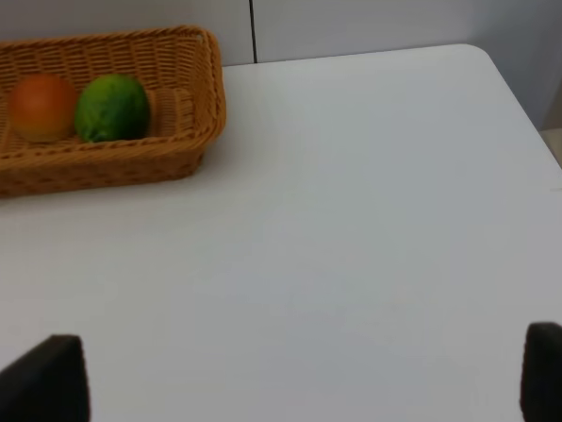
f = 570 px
[INFO] the point at (519, 295) depth (from camera) (millimetres): 421
[INFO] the point at (342, 214) distance from viewpoint (millimetres): 484
[INFO] the point at (97, 283) or the point at (257, 133) farther away: point at (257, 133)
[INFO] the point at (224, 310) distance from viewpoint (millimetres): 421
[INFO] deeper object, the point at (170, 303) vs the point at (76, 131): point at (76, 131)
